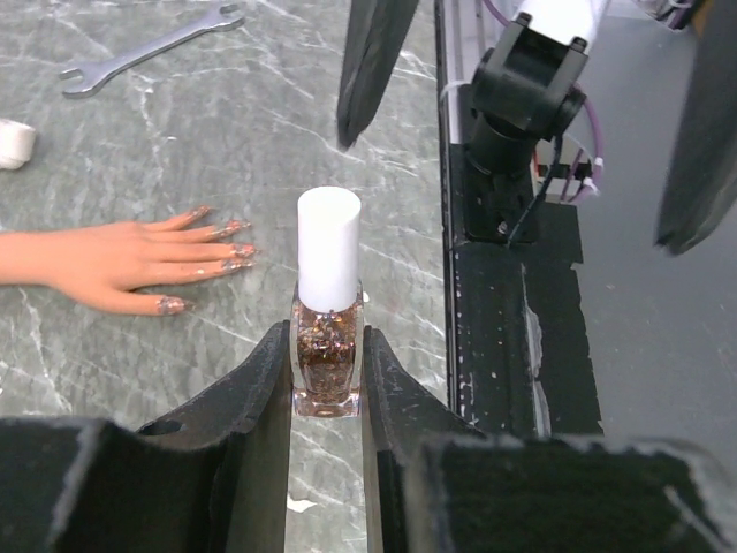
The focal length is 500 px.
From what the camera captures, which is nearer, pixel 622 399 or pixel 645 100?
pixel 622 399

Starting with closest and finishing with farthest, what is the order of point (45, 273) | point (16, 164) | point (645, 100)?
1. point (45, 273)
2. point (16, 164)
3. point (645, 100)

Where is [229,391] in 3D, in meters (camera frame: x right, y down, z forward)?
(-0.026, 0.021, 0.092)

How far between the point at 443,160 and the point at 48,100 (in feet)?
1.401

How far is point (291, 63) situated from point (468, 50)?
0.687 ft

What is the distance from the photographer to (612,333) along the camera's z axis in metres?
0.447

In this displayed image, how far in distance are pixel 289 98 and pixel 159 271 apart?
24.9 centimetres

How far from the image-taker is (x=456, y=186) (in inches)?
19.75

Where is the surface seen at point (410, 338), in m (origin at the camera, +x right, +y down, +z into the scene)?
(0.036, 0.054, 0.434)

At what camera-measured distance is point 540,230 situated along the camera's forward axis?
488 mm

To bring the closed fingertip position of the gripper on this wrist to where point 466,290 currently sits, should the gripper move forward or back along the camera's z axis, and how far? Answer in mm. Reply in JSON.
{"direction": "forward", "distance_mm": 307}

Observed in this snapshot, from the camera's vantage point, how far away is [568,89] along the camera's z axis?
38.6cm

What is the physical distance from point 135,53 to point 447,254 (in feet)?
1.368

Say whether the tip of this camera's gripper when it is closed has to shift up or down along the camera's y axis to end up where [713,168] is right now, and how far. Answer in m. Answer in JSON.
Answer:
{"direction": "up", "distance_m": 0.039}

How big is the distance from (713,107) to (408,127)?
455 millimetres

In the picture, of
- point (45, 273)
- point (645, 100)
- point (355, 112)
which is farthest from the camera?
point (645, 100)

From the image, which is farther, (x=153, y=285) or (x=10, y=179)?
(x=10, y=179)

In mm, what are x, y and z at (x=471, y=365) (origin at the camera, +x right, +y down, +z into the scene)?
(87, 76, 426)

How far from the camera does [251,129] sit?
0.522 m

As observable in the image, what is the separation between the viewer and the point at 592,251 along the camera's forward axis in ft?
1.585

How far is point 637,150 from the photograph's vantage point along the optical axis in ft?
1.788

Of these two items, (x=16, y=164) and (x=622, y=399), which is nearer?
(x=622, y=399)

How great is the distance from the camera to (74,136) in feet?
1.642

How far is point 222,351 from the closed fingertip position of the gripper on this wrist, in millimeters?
292

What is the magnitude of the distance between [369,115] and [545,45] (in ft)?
1.111

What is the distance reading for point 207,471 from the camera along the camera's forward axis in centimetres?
4.2

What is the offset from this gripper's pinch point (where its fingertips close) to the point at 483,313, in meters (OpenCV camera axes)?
(0.113, 0.015, 0.298)
